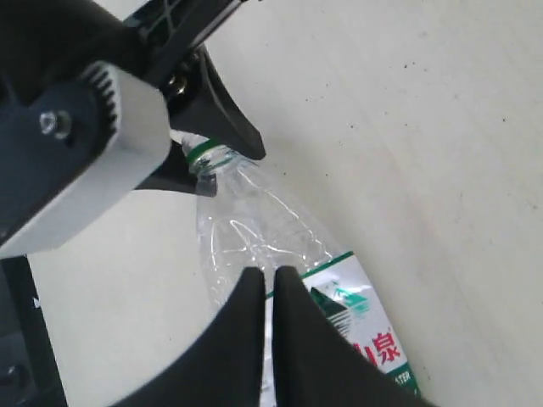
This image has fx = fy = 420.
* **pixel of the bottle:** (246, 225)
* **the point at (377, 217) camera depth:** 21.7 centimeters
